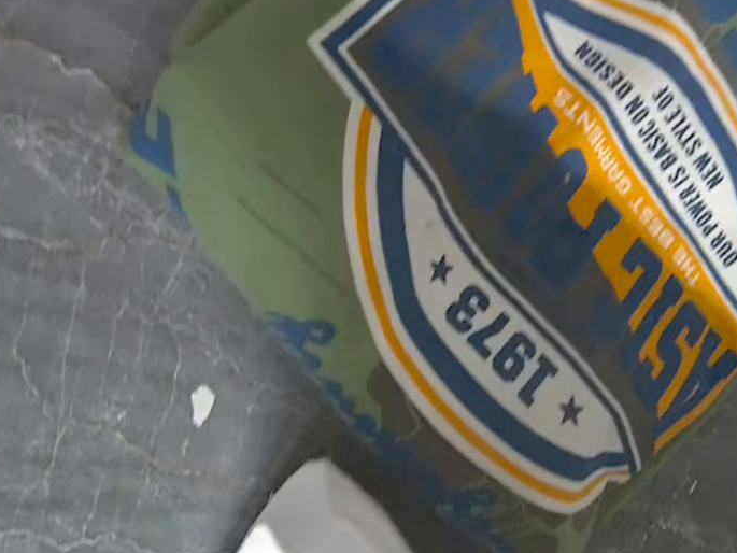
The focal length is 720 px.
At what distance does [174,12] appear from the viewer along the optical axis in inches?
8.02

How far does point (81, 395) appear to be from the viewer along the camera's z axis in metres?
0.208

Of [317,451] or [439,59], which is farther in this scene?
[317,451]

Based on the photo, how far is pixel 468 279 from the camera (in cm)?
19.4

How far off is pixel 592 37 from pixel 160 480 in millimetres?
168

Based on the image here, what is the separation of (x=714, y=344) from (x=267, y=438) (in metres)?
0.138

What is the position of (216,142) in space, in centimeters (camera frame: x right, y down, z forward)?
(-3.3, -2.9, 16.8)

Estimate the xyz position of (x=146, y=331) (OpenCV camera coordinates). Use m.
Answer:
(-0.060, 0.013, 0.210)

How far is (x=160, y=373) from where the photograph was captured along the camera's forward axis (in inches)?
8.35

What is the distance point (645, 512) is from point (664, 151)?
12.5cm

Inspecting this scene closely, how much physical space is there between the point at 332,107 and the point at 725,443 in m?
0.193

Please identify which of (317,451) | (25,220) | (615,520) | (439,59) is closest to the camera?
(439,59)

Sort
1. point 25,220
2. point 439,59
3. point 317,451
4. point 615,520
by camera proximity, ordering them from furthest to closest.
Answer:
point 615,520 > point 317,451 > point 25,220 > point 439,59

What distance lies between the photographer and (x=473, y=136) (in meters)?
0.185

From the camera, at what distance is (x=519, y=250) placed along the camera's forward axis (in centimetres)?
19.6

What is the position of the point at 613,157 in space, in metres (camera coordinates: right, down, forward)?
(0.071, -0.032, 0.199)

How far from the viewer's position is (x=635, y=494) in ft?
0.822

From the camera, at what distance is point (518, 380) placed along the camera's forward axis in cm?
19.1

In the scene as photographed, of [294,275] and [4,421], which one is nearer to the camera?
[294,275]

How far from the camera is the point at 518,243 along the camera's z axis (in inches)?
7.72

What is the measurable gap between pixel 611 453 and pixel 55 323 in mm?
155

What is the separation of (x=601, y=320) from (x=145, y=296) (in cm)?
12.7
